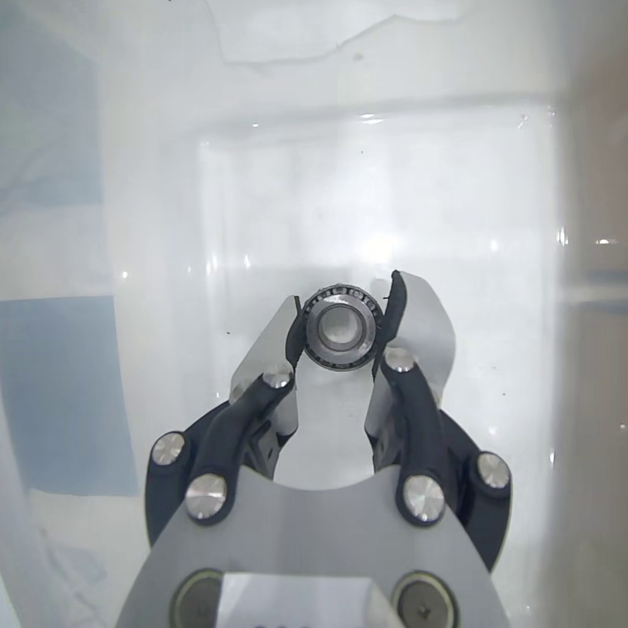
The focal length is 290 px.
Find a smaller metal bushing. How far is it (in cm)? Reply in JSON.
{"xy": [341, 316], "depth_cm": 11.8}
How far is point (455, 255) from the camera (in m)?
0.131
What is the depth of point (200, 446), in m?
0.069
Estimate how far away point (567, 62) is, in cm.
11.0
